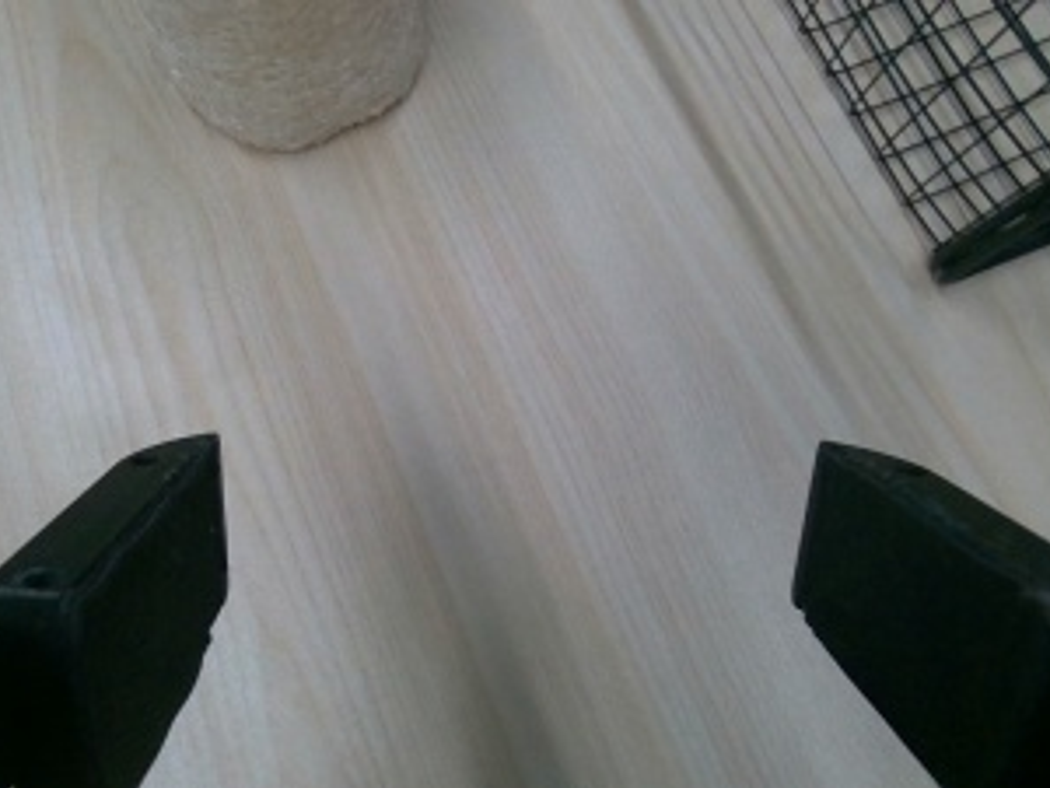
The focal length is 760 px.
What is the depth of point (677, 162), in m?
0.188
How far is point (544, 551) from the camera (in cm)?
16.7
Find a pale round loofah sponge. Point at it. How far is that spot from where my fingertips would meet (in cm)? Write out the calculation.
Where the fingertips would meet: pixel (496, 464), depth ≈ 11.2 cm
Pale round loofah sponge: pixel (292, 64), depth ≈ 16.1 cm
Forward = object depth - fingertip depth = 16.1 - 11.2 = 4.9 cm
Right of the fingertips ≈ -3.9 cm
Down from the fingertips ≈ -8.2 cm
Straight-line distance = sqrt(forward^2 + right^2 + down^2) = sqrt(4.9^2 + (-3.9)^2 + (-8.2)^2) = 10.3 cm
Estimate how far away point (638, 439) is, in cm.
17.2
